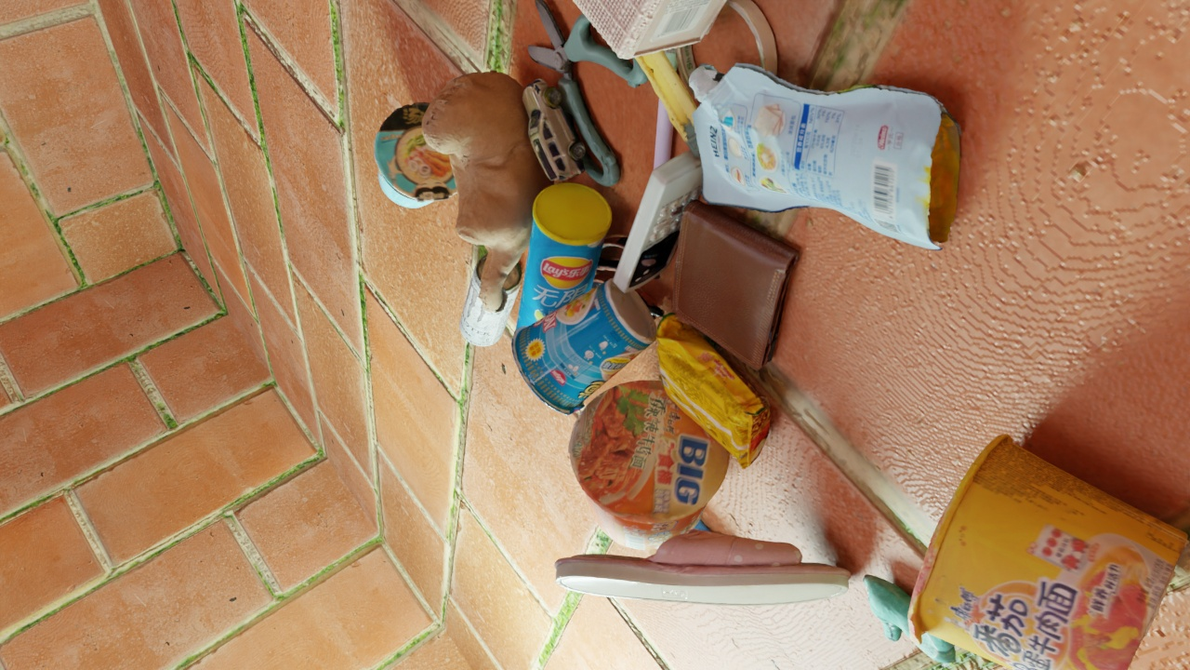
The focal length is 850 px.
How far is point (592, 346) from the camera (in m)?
0.742
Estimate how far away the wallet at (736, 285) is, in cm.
68.9
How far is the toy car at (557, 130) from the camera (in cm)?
75.9
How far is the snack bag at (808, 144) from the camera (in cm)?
55.2
